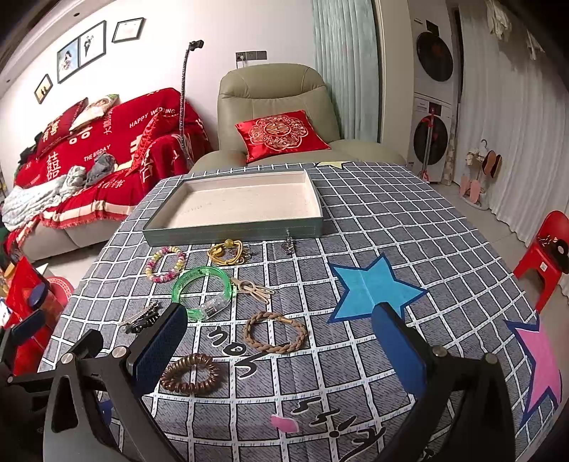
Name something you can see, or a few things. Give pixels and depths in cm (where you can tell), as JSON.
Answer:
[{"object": "empty grey tray", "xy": [231, 235], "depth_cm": 31.5}, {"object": "brown coil tie", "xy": [190, 373]}, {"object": "pastel bead bracelet", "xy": [166, 265]}, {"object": "small charm", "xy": [289, 245], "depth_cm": 30.7}, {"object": "grey checked cloth", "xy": [391, 220], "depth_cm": 34.5}, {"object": "braided bracelet", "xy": [276, 332]}]

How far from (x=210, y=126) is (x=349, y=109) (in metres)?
1.10

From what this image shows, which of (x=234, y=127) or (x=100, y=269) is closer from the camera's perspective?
(x=100, y=269)

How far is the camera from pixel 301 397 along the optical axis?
15.1 centimetres

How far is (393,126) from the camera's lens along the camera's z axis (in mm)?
1109

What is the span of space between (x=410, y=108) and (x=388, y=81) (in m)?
0.26

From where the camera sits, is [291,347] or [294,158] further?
[294,158]

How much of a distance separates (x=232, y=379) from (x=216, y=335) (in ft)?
0.17

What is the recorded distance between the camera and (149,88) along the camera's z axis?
4.135ft

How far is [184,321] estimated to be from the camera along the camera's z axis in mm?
101

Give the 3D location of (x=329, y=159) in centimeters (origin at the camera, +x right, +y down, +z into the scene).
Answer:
(22.0, -35.9, 87.4)

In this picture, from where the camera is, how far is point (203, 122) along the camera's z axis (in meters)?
1.54

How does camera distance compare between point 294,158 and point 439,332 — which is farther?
point 294,158

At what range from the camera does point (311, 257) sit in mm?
290

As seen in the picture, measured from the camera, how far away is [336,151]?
0.96 meters

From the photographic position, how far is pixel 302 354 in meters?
0.18

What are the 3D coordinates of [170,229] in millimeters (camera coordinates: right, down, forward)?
(-164, -20, 306)

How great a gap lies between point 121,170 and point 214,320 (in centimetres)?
149.2
